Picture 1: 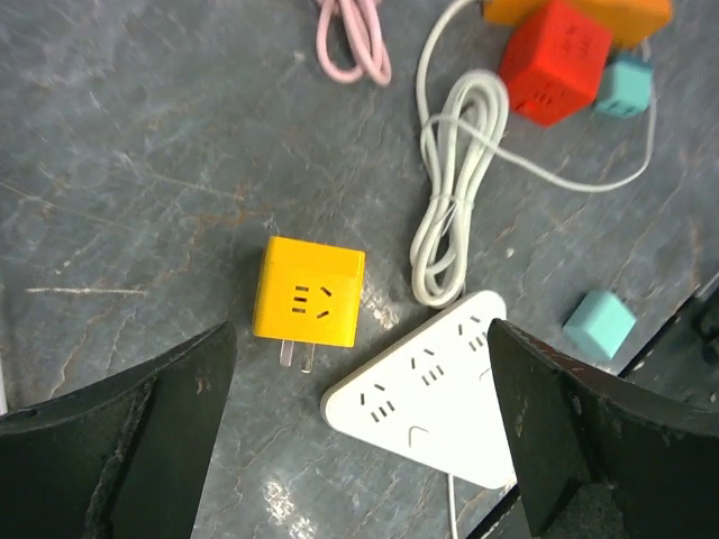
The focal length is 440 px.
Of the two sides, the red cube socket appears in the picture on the right.
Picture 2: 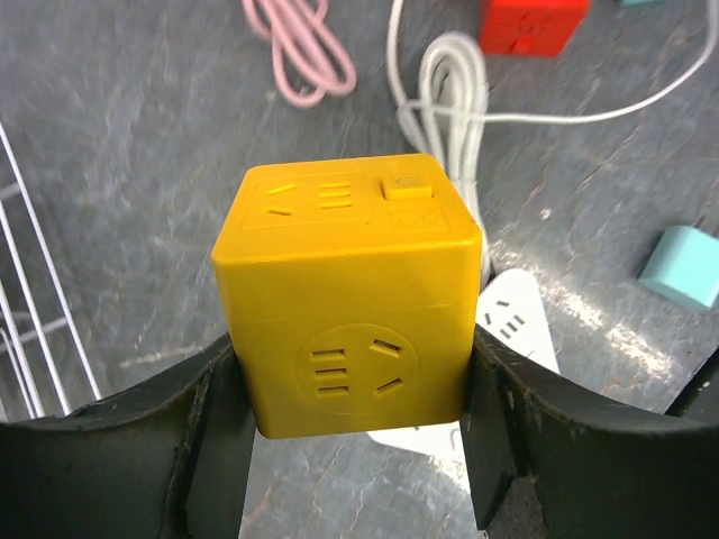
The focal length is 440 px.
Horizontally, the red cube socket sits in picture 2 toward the right.
